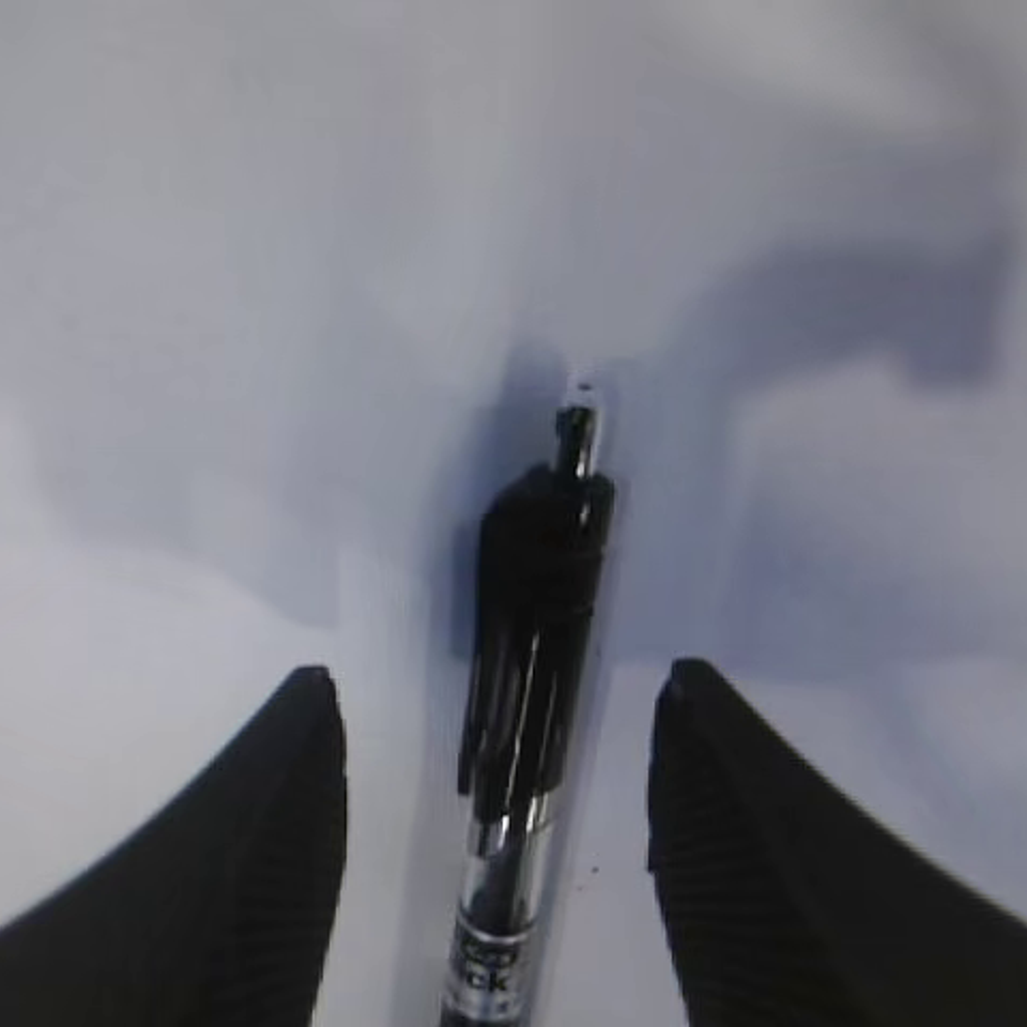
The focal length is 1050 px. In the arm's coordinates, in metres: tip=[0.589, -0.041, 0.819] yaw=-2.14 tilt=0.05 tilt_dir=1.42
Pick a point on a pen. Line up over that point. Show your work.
Pen: at (544, 533)
Where the gripper would land: (495, 633)
Offset right in the picture ≈ 0.006 m
Offset up in the picture ≈ 0.013 m
Picture right, in the arm's axes = (cos(yaw), sin(yaw)) = (cos(-2.14), sin(-2.14)) = (-0.539, -0.842)
Picture up, in the arm's axes = (-sin(yaw), cos(yaw)) = (0.842, -0.539)
Move = offset right × picture right + offset up × picture up = 0.006 × (-0.539, -0.842) + 0.013 × (0.842, -0.539) = (0.008, -0.012) m
Goal = tip + move = (0.589, -0.041) + (0.008, -0.012) = (0.597, -0.053) m
Distance to move = √(0.008² + (-0.012)²) = 0.014 m
Lined up already (within 0.02 m)? 0.014 < 0.02, so yes
